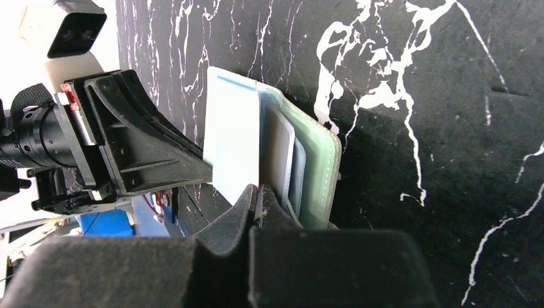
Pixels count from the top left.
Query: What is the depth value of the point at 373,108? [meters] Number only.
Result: 0.122
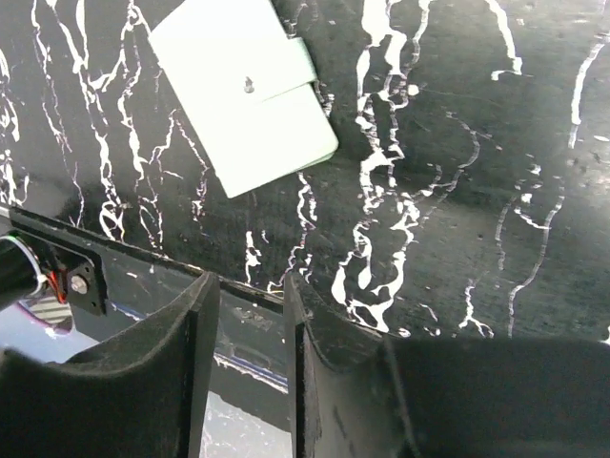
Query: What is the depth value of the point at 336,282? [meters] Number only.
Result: 0.264
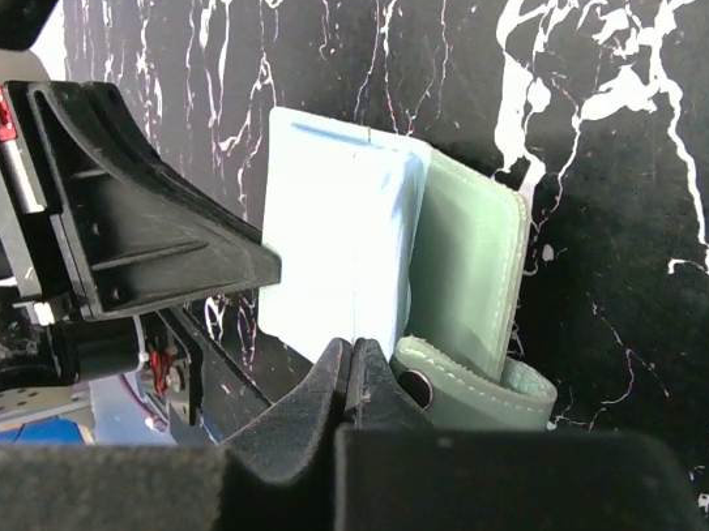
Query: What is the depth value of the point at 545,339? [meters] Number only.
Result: 0.162
